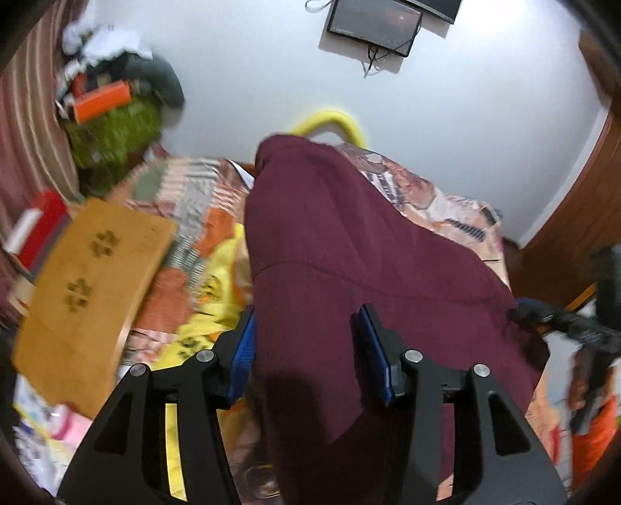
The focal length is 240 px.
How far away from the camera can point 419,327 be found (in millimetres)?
130

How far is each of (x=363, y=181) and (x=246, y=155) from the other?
51.58 inches

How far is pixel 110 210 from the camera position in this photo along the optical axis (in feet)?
1.433

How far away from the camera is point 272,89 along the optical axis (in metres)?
1.007

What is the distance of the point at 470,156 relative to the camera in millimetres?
1197

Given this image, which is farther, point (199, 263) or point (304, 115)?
point (304, 115)

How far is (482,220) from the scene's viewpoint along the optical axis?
644 mm

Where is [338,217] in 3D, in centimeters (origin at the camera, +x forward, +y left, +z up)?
(15.0, -1.7, 2.1)

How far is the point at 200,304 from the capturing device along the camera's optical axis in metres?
0.407

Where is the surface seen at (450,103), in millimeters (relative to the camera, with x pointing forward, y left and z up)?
(973, -773, 816)

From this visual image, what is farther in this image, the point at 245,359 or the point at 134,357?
the point at 134,357

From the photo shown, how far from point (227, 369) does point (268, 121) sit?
52.12 inches

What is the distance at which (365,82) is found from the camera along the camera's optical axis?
96.2 centimetres

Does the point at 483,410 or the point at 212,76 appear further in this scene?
the point at 212,76

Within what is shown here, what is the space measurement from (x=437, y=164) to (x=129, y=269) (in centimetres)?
158.5

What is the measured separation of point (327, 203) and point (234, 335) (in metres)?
0.101

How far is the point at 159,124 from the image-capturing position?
1054 millimetres
